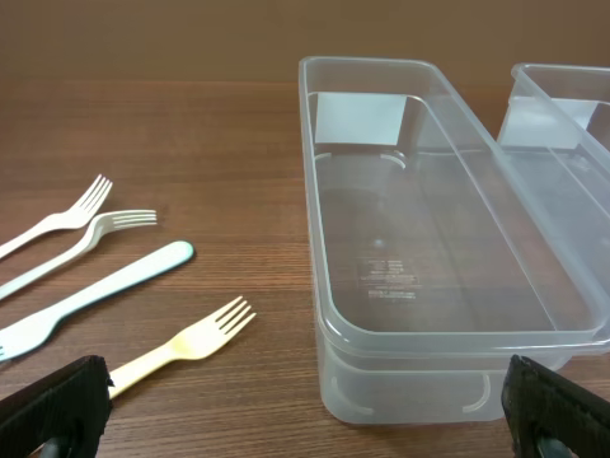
> Say the depth of the spot at pixel 203,302. Tell me briefly.
Roughly 29 centimetres from the viewpoint.
> Is the spot at pixel 245,87 more in the foreground than the spot at pixel 315,233? Reply YES or NO.
NO
> How far is the spot at pixel 216,136 from where the picture was taken? Tell me briefly.
Around 46 centimetres.
> I'd like to know the distance between the spot at pixel 331,271 and the spot at pixel 216,136. Tell me briefly.
Somewhere around 23 centimetres.
> Could you estimate how far the spot at pixel 249,187 is from the camera? Tell me briefly.
That's 39 centimetres.
> From where this photo was taken, how far away is the spot at pixel 380,429? Tell me briefly.
Estimated at 23 centimetres.
> So how far away from us is the spot at pixel 331,271 in this picture? Tell me briefly.
32 centimetres, roughly.
